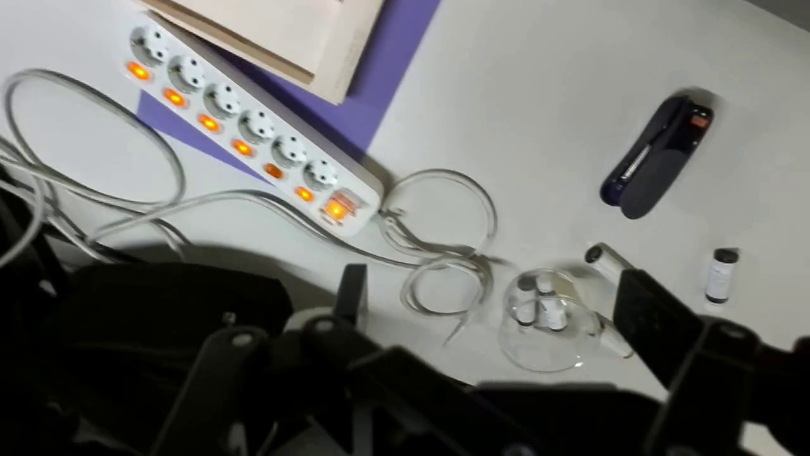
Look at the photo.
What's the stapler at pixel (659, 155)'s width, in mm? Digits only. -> 57
